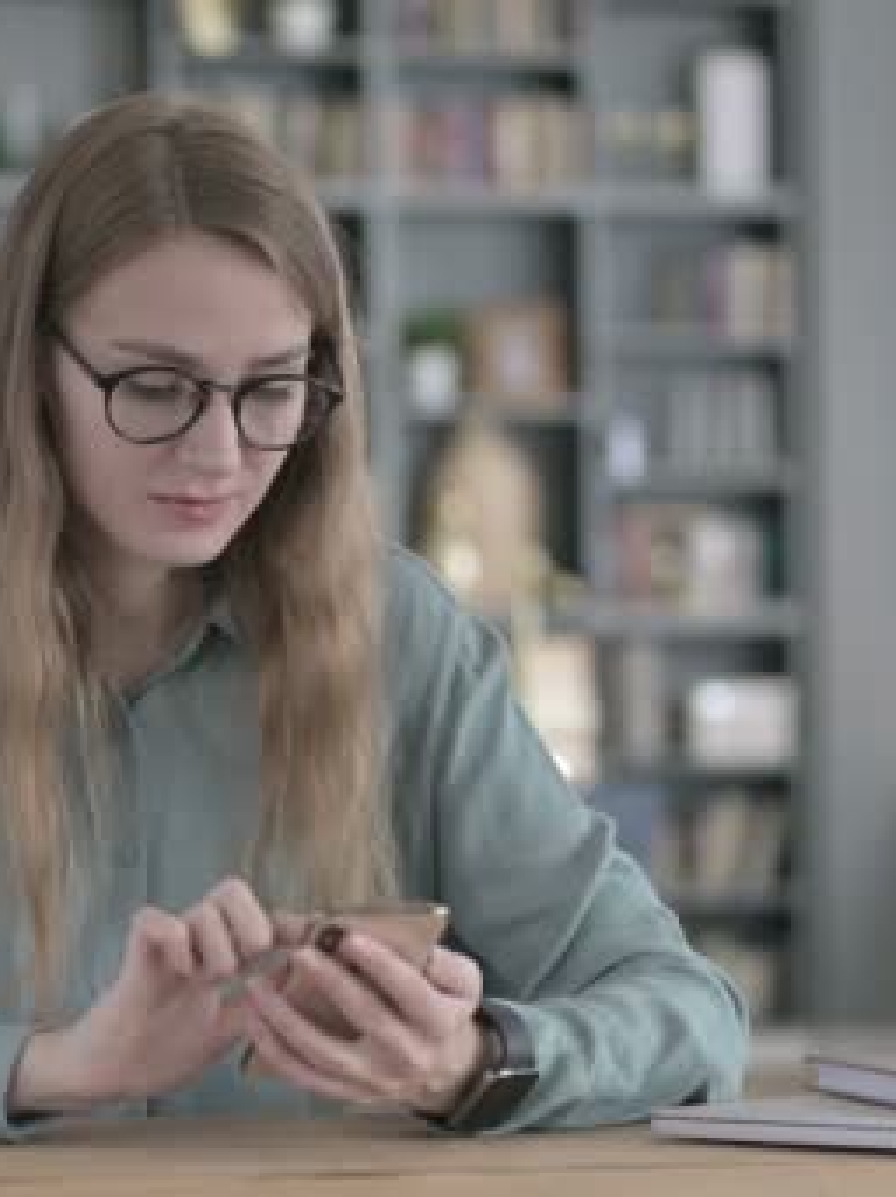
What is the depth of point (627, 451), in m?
8.281
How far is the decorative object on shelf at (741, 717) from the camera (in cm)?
829.7
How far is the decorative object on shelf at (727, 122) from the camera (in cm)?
831.2
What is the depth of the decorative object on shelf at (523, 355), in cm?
819.5
